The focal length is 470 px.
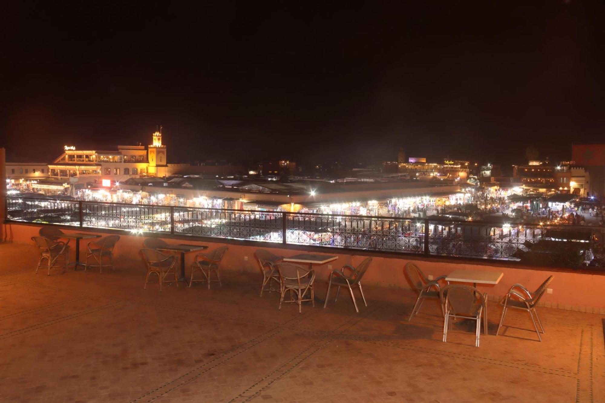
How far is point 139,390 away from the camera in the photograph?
4.30m

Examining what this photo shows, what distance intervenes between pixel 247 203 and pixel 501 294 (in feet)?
71.3

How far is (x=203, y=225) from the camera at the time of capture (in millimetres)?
12227

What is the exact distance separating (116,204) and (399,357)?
27.7 ft

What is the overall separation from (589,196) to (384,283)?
42.7 m

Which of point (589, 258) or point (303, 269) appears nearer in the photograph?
point (303, 269)

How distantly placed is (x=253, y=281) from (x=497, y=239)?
4.45 m

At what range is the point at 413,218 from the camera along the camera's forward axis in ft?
27.9

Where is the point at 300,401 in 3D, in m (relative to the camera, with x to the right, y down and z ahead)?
(-0.01, 1.77, 4.13)

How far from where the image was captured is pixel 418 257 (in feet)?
26.9

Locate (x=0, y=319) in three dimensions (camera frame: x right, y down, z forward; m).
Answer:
(-4.16, 1.62, 6.41)

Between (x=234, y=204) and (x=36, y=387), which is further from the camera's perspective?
(x=234, y=204)

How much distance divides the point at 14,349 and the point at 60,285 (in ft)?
10.6

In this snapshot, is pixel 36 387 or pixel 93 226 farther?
pixel 93 226

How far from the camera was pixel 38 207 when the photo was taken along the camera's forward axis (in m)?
13.2

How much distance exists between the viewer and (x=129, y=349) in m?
5.34

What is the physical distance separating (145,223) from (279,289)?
18.3 feet

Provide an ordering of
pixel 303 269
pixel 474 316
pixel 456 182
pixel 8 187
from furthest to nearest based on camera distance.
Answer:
1. pixel 456 182
2. pixel 8 187
3. pixel 303 269
4. pixel 474 316

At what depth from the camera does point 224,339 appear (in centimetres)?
571

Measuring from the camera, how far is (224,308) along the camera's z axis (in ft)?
23.2

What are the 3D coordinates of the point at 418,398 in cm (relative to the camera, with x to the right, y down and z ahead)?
(103, 176, 416)

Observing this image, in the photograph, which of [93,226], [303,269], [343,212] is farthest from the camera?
[343,212]

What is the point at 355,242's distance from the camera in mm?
9102
